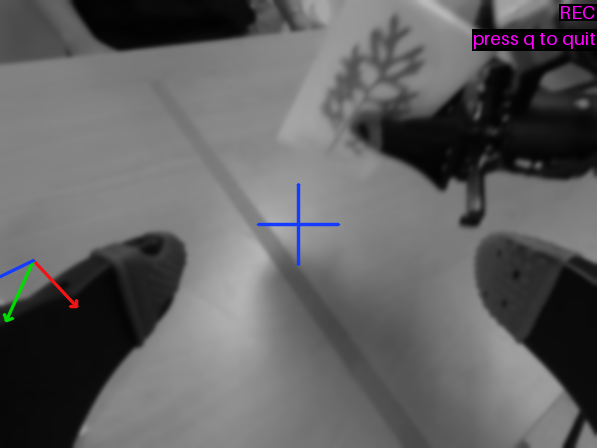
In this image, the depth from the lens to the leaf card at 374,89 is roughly 24.0 cm.
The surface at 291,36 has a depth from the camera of 64.9 cm.
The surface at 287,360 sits 30.6 cm from the camera.
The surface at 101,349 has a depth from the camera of 8.2 cm.
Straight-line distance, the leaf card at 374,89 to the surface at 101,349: 21.9 cm.
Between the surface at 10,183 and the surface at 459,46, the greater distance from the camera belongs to the surface at 10,183.
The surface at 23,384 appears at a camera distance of 6.3 cm.
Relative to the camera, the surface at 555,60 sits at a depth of 19.1 cm.
